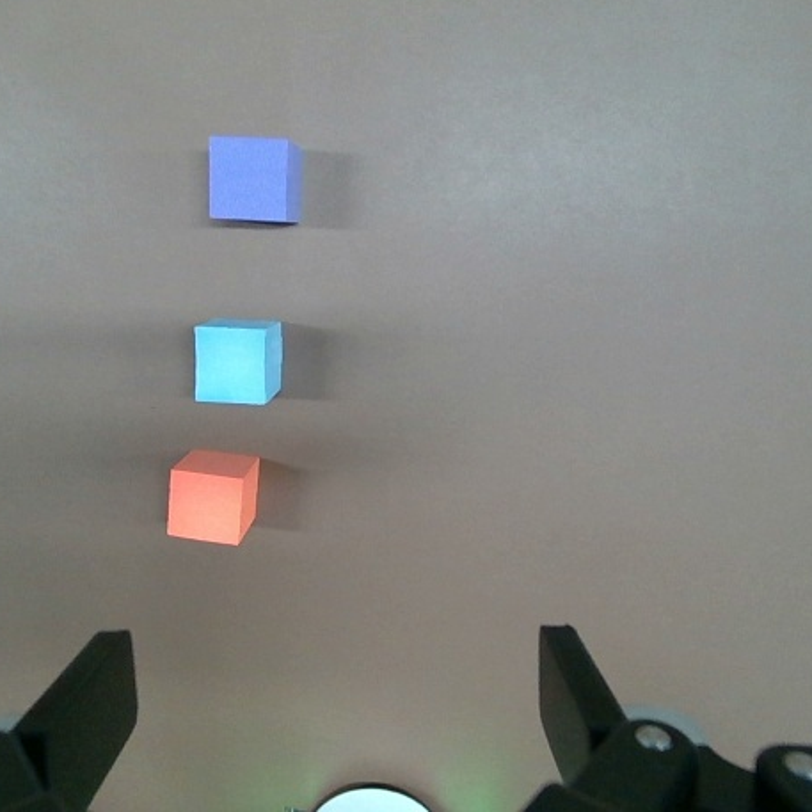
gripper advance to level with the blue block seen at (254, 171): 375 millimeters
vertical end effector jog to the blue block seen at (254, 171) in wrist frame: 181 millimeters up
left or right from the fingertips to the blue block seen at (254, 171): left
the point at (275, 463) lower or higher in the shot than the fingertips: higher
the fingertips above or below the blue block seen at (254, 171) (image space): below
